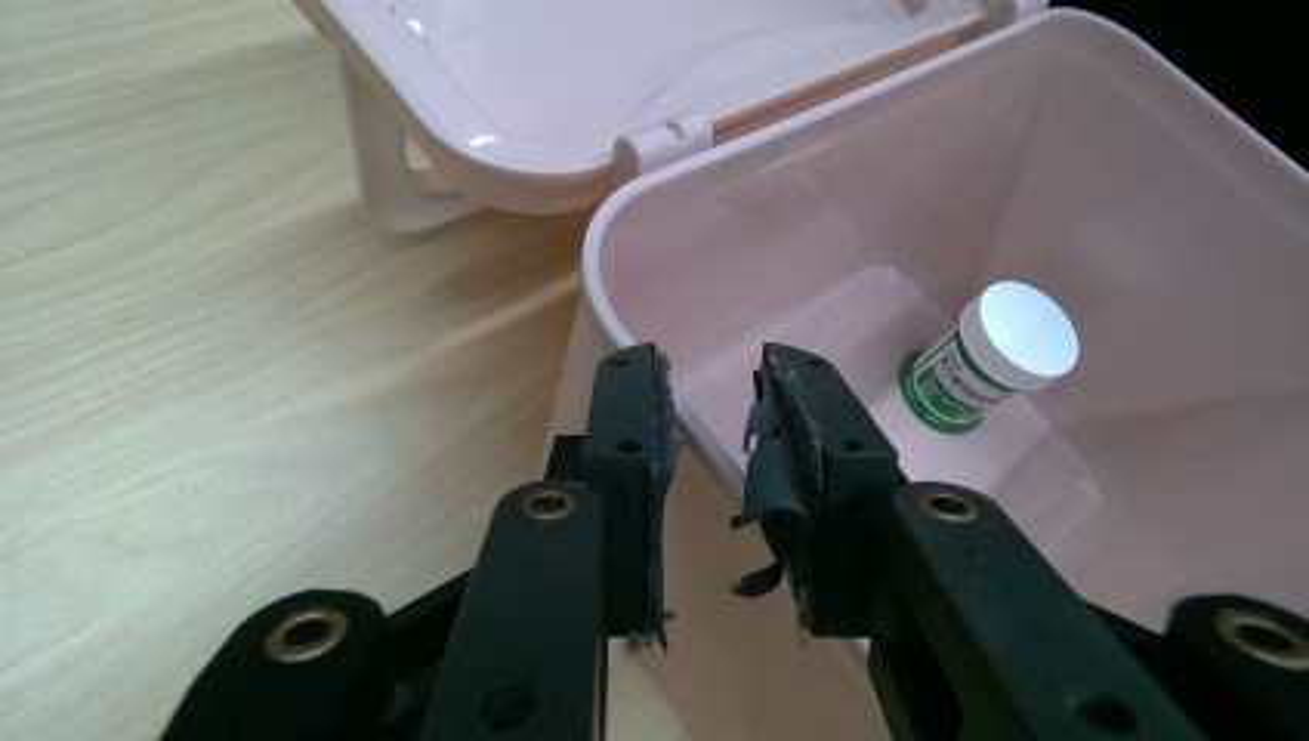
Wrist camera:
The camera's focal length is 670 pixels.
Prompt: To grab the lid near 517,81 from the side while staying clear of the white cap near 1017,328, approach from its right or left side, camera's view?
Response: Left

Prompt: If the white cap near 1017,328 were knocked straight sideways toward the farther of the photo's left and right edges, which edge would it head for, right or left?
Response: Left

